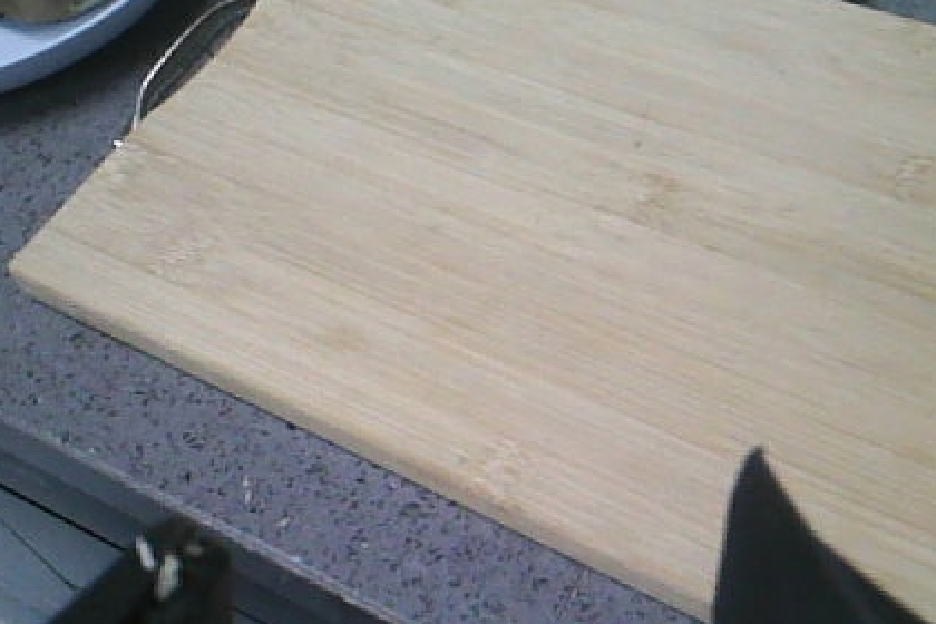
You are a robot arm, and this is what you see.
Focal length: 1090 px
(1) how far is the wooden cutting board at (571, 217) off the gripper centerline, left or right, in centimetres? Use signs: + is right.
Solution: +3.8
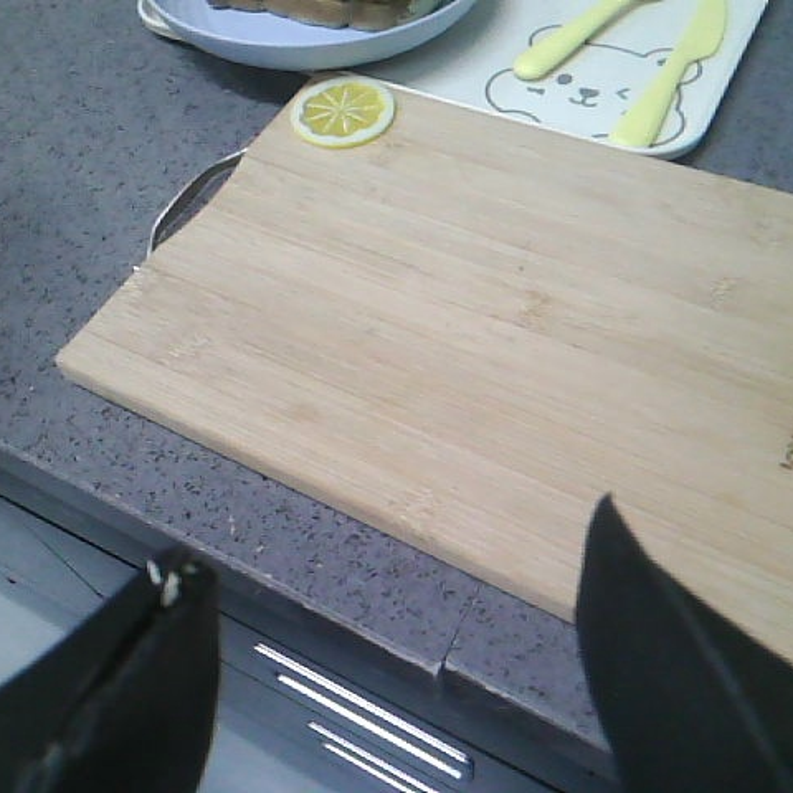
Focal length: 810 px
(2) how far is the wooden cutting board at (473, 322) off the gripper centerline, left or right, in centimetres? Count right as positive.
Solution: +4.0
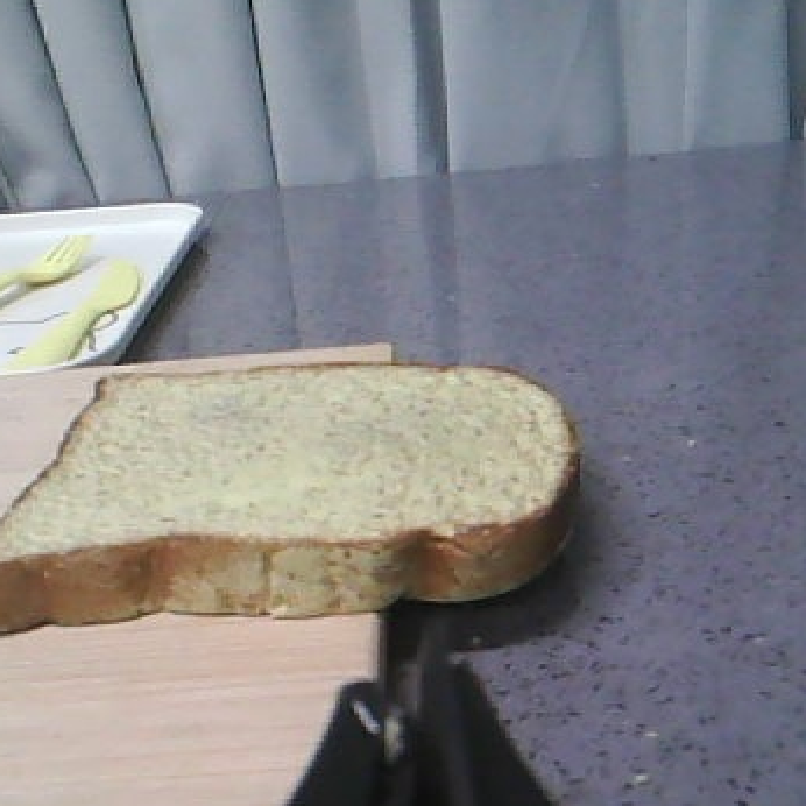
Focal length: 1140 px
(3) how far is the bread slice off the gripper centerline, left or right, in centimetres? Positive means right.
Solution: -2.9
